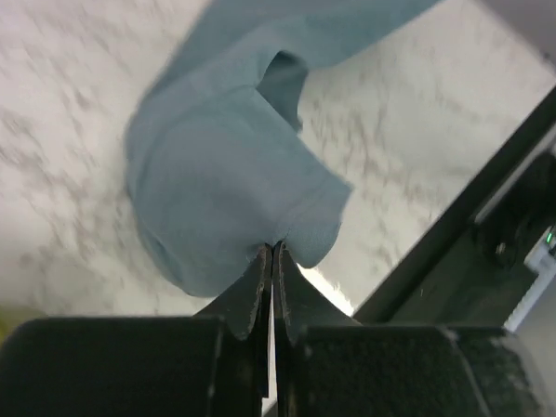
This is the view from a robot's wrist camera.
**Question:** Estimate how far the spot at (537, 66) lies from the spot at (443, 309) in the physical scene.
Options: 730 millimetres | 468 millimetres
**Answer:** 468 millimetres

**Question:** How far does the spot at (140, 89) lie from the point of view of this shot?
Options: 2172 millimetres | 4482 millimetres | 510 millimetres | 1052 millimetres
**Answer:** 510 millimetres

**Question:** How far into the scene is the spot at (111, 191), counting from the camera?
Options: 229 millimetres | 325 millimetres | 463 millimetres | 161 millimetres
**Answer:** 463 millimetres

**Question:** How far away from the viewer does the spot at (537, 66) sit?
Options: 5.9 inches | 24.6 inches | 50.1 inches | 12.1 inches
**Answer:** 24.6 inches

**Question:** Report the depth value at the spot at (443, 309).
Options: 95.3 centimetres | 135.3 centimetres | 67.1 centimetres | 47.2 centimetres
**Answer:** 47.2 centimetres

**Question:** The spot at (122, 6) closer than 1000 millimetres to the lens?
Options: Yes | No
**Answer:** Yes

